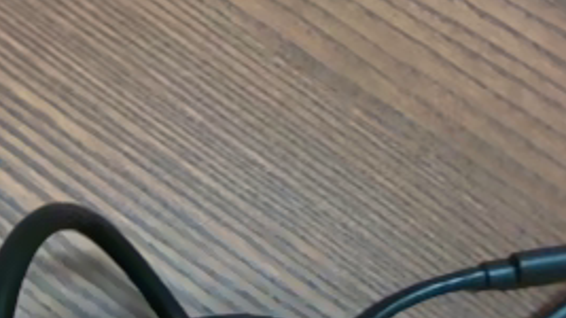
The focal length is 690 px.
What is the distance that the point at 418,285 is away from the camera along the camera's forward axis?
0.178m

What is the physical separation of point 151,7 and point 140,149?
4.4 cm

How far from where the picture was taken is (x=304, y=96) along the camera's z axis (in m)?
0.192

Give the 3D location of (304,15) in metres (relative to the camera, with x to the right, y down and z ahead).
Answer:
(0.005, -0.041, 0.204)

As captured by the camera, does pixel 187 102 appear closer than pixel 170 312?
No

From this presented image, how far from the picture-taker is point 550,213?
0.201 m

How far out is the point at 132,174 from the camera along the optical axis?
167mm

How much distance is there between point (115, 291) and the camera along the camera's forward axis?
0.154 meters

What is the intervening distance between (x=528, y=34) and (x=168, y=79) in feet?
0.382

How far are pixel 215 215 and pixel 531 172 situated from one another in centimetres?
9.4

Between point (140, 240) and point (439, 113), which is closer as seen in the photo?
point (140, 240)

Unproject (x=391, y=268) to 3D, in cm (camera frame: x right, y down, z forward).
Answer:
(2.7, 2.8, 17.8)

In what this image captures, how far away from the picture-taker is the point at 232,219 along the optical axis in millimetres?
170

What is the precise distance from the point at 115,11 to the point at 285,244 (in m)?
0.078

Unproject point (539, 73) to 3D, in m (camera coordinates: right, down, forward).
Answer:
(0.077, -0.026, 0.222)

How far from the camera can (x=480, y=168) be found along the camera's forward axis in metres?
0.200

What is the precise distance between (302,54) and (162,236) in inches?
2.69

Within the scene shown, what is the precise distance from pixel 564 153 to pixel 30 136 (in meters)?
0.151

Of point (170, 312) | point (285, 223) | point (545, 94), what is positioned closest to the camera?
point (170, 312)

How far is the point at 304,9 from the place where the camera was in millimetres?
205

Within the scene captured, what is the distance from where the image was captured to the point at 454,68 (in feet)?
0.697

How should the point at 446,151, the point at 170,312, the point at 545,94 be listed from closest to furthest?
the point at 170,312 < the point at 446,151 < the point at 545,94

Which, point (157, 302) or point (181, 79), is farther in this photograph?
point (181, 79)
